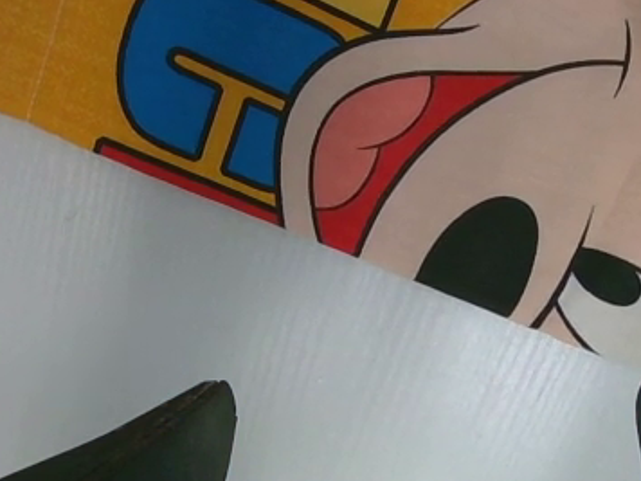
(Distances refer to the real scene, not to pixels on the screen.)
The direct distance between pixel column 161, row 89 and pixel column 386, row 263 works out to 9.5 cm.
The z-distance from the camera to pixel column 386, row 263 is 25.8 cm.
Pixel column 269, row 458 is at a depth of 28.2 cm.
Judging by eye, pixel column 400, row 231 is 25.5 cm from the camera.
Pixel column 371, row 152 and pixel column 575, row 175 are 7.4 cm apart.
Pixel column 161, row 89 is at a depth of 24.3 cm.
